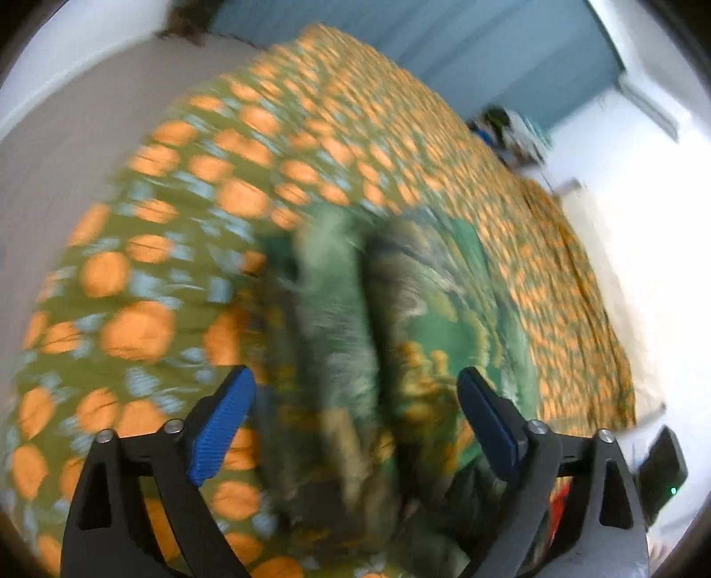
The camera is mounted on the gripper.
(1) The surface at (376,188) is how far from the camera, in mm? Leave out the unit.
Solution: 387
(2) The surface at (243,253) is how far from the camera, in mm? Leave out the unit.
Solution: 224
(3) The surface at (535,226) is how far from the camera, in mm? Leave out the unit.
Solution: 1218
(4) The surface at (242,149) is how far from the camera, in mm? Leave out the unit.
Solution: 262
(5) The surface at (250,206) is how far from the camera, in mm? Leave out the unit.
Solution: 246
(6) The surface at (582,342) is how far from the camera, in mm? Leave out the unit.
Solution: 920
